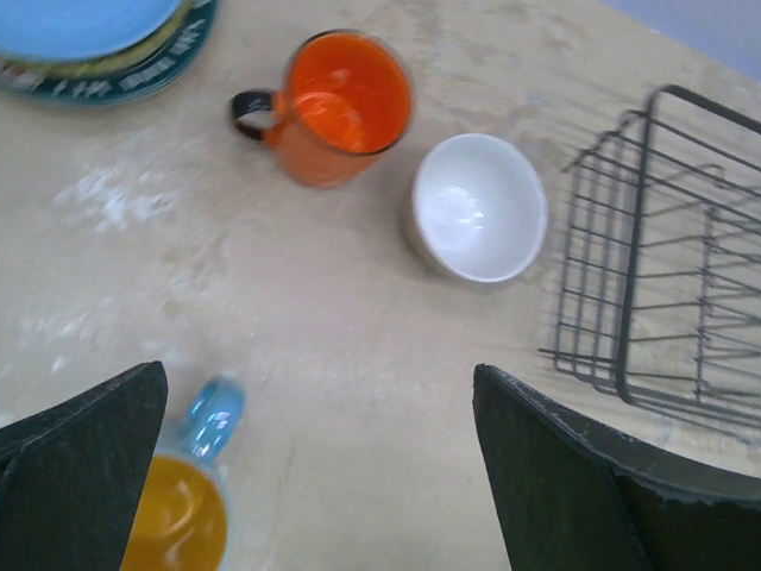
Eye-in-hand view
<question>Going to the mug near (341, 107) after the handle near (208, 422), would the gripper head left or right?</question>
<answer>right</answer>
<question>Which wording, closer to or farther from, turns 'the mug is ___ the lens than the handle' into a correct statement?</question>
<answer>farther from</answer>
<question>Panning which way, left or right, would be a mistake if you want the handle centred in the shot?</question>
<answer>right</answer>
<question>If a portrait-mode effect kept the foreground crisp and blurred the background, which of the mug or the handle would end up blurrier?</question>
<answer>the mug</answer>
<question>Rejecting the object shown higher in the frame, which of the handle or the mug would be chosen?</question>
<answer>the handle</answer>
